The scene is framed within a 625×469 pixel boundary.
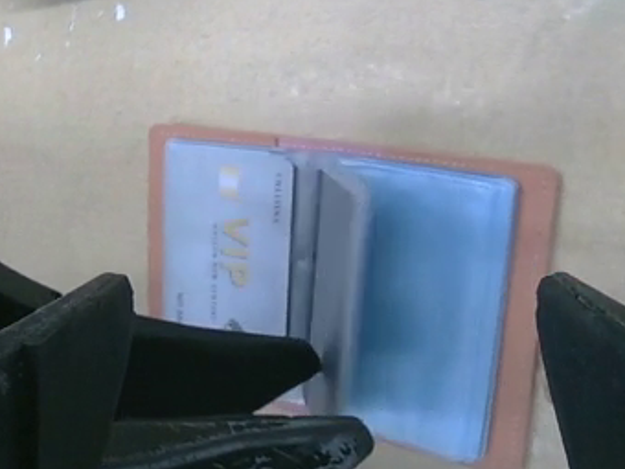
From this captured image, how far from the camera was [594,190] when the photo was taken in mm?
212

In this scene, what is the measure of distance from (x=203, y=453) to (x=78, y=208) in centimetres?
18.4

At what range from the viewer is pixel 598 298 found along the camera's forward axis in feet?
0.41

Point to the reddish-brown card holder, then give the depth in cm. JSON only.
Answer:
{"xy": [519, 287], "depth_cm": 22.4}

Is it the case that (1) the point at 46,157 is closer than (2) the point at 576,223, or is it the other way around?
(2) the point at 576,223

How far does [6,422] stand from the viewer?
0.317 ft

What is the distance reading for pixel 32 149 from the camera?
13.23 inches

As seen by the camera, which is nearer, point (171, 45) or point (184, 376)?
point (184, 376)

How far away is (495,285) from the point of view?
0.22 metres

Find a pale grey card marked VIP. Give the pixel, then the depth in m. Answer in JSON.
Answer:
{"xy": [221, 245], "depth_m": 0.276}

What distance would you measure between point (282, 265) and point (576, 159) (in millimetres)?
109

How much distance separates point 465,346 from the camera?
233mm

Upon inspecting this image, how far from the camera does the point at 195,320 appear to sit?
288 millimetres

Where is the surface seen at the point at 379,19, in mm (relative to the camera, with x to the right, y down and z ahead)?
(23, -72, 239)

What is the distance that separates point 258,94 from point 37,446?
0.599 ft

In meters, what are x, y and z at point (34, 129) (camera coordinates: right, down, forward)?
(-0.127, -0.048, 0.333)

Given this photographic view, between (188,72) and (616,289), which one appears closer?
(616,289)

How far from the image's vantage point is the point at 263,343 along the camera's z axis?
0.23 metres

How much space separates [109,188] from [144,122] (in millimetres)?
36
